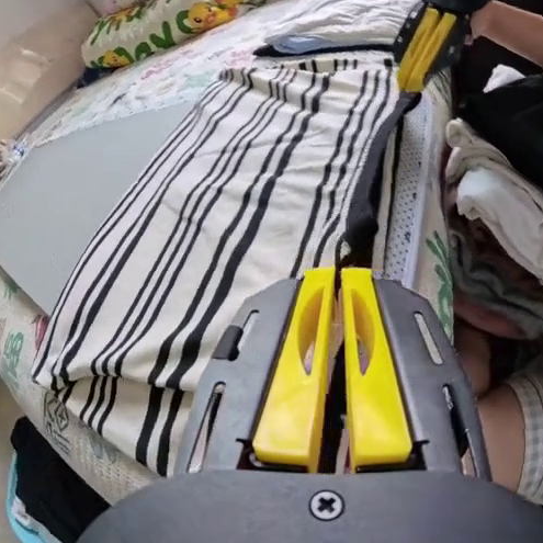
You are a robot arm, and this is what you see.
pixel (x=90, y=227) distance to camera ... 0.655 meters.
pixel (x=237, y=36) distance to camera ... 1.272 meters.
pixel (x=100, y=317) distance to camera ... 0.455 meters.
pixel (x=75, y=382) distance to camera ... 0.407 meters.
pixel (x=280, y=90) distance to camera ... 0.652 meters.
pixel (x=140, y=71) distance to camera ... 1.566 meters.
